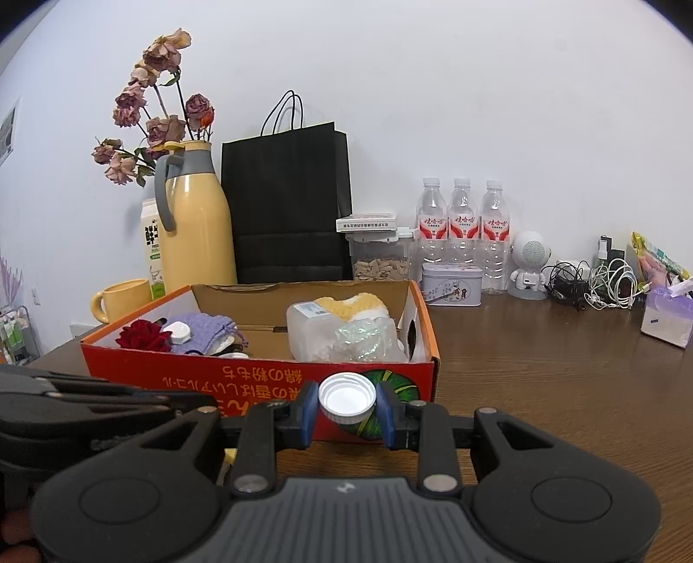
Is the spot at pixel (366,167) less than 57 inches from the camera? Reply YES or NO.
YES.
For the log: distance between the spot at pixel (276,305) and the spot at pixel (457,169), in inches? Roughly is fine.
About 18 inches.
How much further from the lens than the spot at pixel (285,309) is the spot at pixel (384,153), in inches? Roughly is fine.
About 6 inches.
